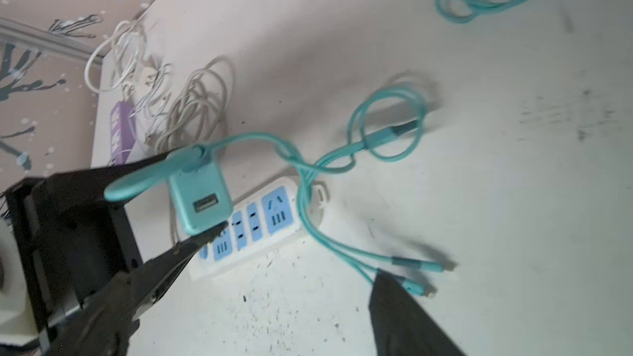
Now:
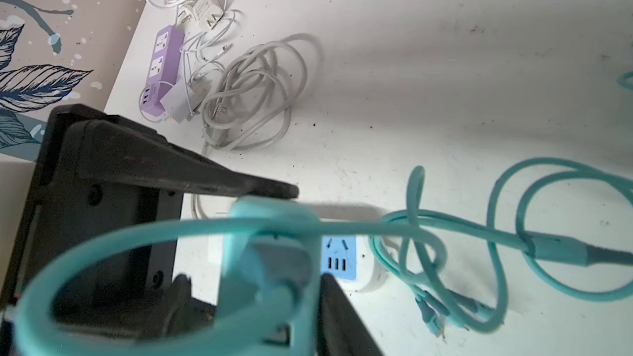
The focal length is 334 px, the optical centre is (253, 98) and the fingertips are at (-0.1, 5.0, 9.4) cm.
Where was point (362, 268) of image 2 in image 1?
[294, 208]
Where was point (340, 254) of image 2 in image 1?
[278, 208]
